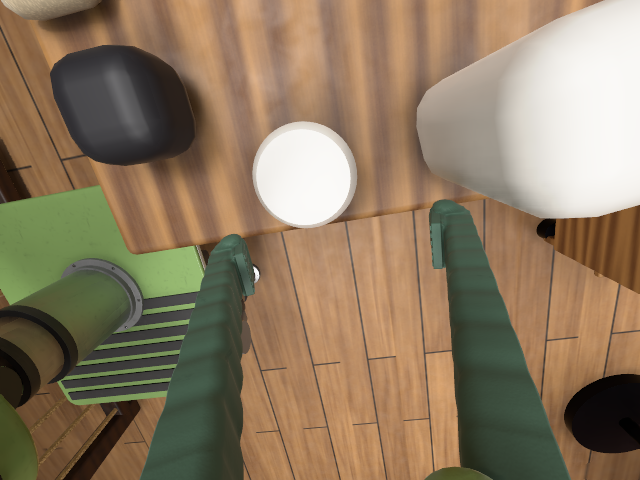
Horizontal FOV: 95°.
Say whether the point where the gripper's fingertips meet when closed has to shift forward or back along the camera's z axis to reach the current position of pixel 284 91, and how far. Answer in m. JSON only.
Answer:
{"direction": "forward", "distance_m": 0.057}

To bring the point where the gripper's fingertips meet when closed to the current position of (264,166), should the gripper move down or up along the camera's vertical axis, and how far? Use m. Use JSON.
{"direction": "up", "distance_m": 0.060}

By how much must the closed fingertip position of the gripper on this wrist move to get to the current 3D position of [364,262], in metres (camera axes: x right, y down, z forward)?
(0.169, 0.091, 0.960)

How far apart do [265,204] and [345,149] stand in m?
0.08

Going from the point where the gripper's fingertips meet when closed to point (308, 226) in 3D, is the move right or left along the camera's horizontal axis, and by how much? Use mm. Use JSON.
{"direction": "left", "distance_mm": 24}

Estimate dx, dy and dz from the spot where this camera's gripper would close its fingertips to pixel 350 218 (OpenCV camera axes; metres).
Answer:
(0.021, -0.026, 0.100)

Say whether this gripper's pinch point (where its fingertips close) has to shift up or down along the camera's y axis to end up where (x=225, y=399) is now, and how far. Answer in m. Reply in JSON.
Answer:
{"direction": "down", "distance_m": 0.049}

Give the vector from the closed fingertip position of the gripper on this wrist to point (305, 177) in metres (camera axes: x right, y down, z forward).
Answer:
(-0.025, -0.051, 0.000)

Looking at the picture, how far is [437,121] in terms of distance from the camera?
211 millimetres

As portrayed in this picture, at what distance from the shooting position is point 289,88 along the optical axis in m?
0.29

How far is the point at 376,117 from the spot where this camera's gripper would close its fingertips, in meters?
0.14

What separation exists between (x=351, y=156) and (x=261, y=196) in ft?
0.26

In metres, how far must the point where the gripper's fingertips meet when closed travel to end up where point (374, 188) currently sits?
0.11

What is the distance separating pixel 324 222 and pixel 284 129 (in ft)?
0.27

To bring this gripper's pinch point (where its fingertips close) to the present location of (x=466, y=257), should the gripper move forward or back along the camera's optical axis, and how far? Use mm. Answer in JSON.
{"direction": "back", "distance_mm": 97}

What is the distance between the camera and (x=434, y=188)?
12.37 inches

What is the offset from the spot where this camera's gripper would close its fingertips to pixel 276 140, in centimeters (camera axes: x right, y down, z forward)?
(-4.7, -7.8, -0.8)

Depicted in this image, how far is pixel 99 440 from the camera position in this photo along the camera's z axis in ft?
4.25

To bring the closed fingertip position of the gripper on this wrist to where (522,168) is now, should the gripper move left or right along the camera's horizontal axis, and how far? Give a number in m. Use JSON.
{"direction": "right", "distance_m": 0.078}

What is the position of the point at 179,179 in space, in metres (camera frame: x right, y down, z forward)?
(-0.157, -0.068, 0.326)
